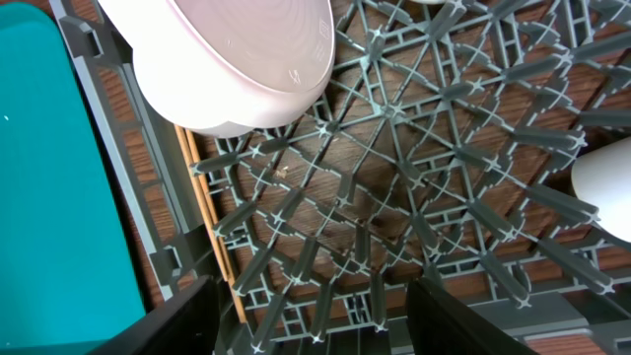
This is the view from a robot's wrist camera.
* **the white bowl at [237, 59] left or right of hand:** left
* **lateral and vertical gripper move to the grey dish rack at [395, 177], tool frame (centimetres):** right: 7.8 / down: 5.8
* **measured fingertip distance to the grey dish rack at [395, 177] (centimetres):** 22.9
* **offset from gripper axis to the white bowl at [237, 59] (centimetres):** left: 3.9 / up: 5.8
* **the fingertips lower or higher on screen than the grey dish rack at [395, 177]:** lower
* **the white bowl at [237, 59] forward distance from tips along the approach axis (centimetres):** 10.0
